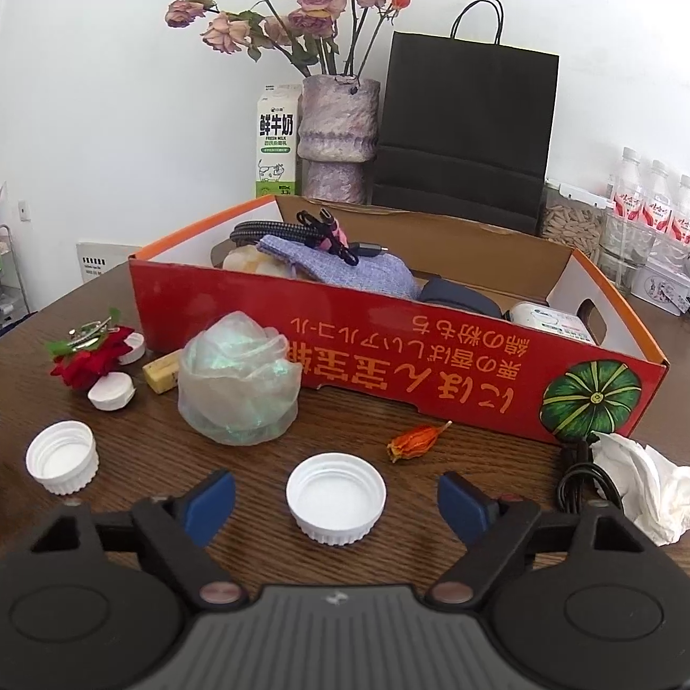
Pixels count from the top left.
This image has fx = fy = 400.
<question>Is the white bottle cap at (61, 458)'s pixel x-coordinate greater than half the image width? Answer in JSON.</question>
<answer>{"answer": "no"}</answer>
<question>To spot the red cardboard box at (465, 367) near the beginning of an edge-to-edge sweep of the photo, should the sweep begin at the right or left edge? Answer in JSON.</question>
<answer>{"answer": "right"}</answer>
